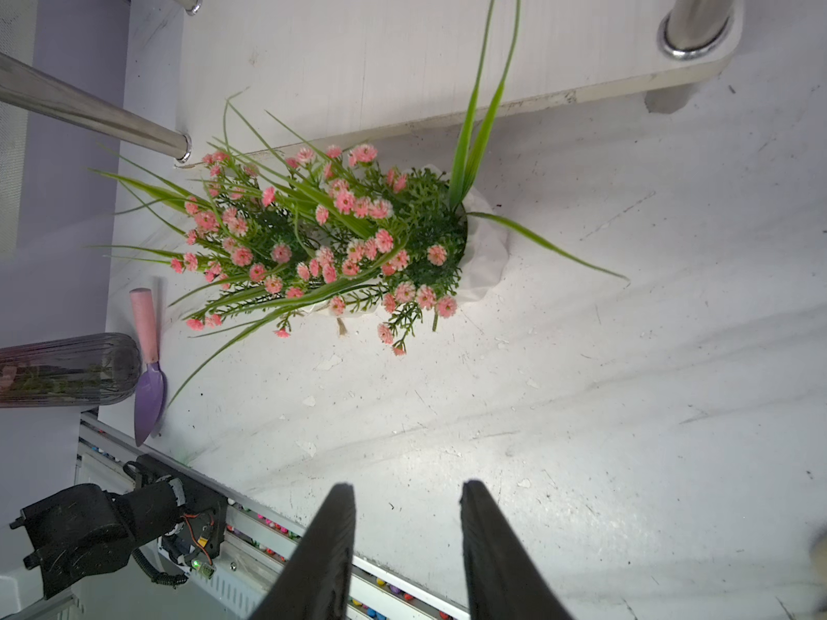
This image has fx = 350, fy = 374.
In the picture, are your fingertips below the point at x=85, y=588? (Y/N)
N
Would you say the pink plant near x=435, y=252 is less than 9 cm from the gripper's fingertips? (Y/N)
N
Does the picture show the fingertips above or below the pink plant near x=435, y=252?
below
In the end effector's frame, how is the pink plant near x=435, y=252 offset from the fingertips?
right by 1.5 cm, up by 2.9 cm and forward by 11.1 cm
